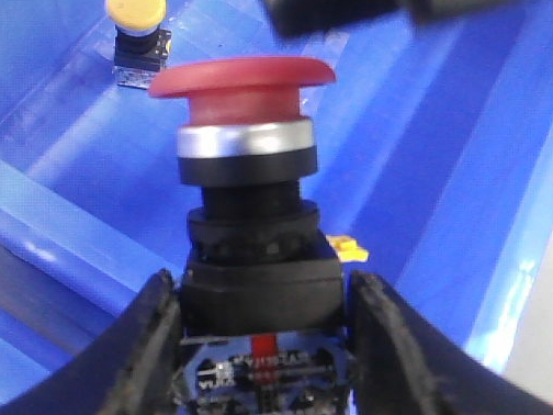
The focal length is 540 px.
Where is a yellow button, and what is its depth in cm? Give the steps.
Location: (135, 3)
Edges: (105, 5), (166, 5)
Size in the image = 166 - 105 = 61 px
Real size ≈ 3.8 cm
Distance from the camera = focal length · real size / size in the image = 540 · 3.8 / 61 = 33.6 cm
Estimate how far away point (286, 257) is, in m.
0.108
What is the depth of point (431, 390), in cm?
7.3
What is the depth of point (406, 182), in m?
0.403
